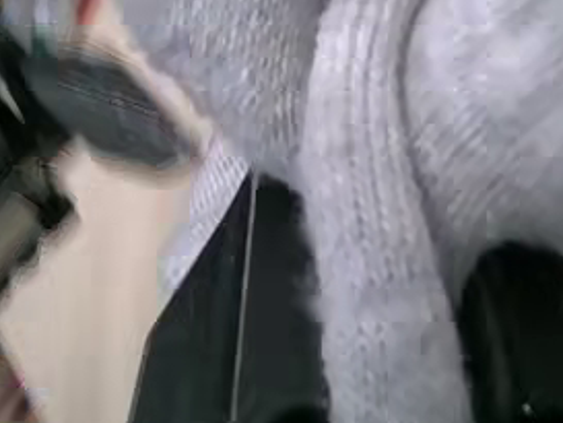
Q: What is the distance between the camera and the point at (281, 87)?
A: 6.9 cm
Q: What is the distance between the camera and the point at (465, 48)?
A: 6.1 cm
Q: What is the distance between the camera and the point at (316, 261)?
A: 6.2 cm
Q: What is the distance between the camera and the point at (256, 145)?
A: 7.1 cm
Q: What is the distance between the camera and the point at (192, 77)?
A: 7.3 cm
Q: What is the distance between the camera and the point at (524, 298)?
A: 6.1 cm
